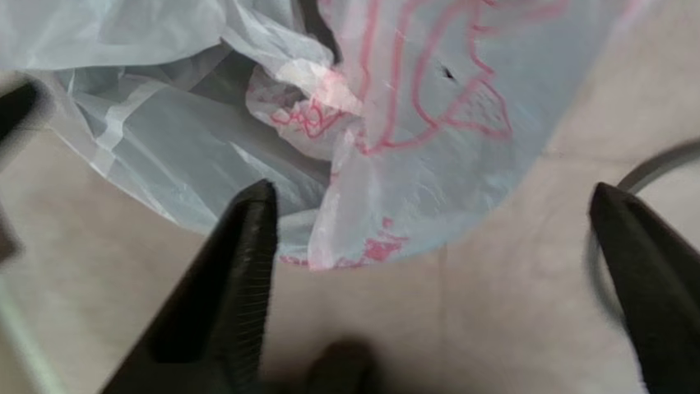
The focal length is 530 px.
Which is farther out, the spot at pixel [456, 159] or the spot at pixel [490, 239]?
It's the spot at pixel [490, 239].
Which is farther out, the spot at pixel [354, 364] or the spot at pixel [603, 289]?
It's the spot at pixel [354, 364].
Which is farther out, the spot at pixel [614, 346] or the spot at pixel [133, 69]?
It's the spot at pixel [614, 346].
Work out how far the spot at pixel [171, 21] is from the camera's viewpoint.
The depth is 260 mm.
